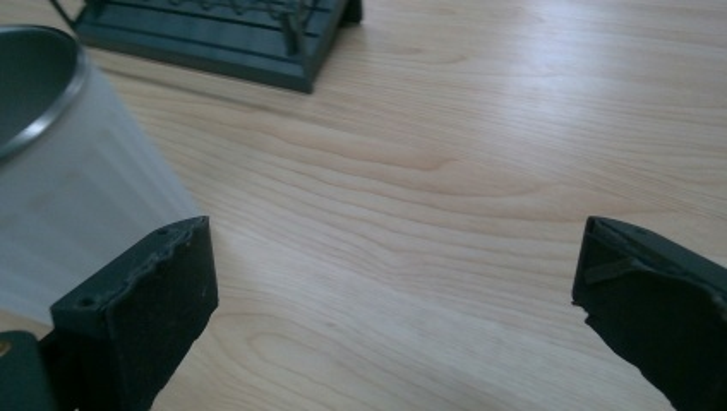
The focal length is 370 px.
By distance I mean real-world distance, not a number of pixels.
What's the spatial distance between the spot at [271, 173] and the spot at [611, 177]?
19 centimetres
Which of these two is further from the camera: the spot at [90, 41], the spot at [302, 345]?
the spot at [90, 41]
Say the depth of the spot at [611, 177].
20 centimetres
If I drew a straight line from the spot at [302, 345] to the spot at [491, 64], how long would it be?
22 centimetres
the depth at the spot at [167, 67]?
29 centimetres
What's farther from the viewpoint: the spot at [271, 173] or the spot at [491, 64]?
the spot at [491, 64]
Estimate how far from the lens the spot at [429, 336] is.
16 centimetres
